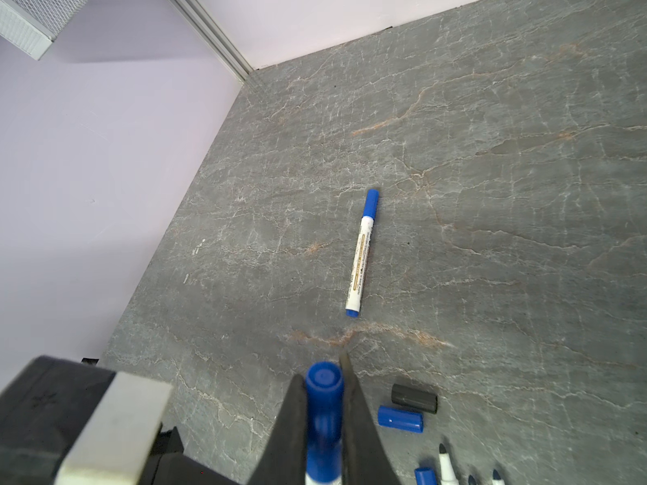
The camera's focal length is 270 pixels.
1. what's the real distance the point at [266, 251] to the point at [554, 176]
(Unit: meters) Just the number.
0.329
2. am i right that the point at [554, 176] is further from camera than the point at [33, 394]
yes
3. How far does the camera sit from the point at [555, 113], in meters? Just the number.
0.250
4. For the point at [51, 190] and the point at [266, 251], whose distance to the camera is larger?
point at [51, 190]
5. How far does the camera sit from the point at [413, 34], in meters? Just the number.
0.394
6. How far is the point at [110, 355] to the point at [33, 394], in meters? Just the number.
0.568
